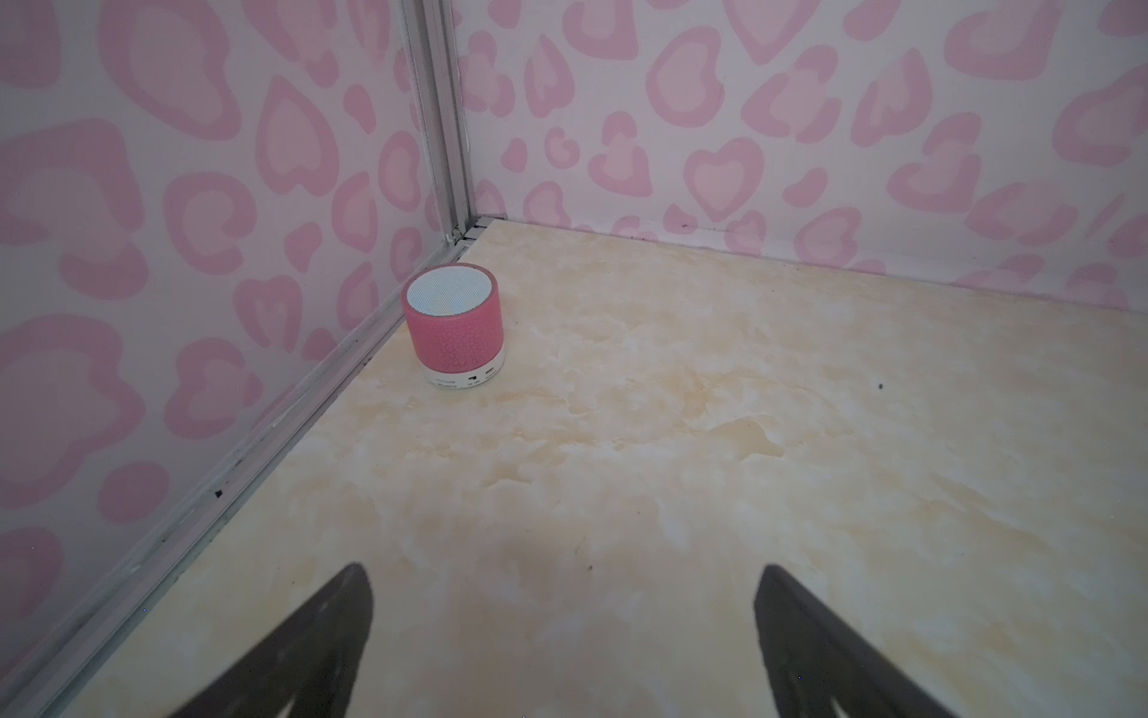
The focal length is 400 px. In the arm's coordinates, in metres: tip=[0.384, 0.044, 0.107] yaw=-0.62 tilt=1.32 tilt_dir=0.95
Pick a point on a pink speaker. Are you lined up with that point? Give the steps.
Pink speaker: at (455, 329)
Where the gripper would land if lowered vertically: (550, 699)
Error right in the picture ≈ -0.059 m
Error up in the picture ≈ 0.158 m
Picture right, in the arm's axes = (cos(yaw), sin(yaw)) = (cos(-0.62), sin(-0.62)) = (0.814, -0.581)
Picture up, in the arm's axes = (-sin(yaw), cos(yaw)) = (0.581, 0.814)
Move = error right × picture right + error up × picture up = -0.059 × (0.814, -0.581) + 0.158 × (0.581, 0.814) = (0.044, 0.163) m
Target = tip + move = (0.384, 0.044) + (0.044, 0.163) = (0.428, 0.207) m
Length of the move = √(0.044² + 0.163²) = 0.169 m
Lined up (within 0.02 m)? 0.169 ≥ 0.02, so no
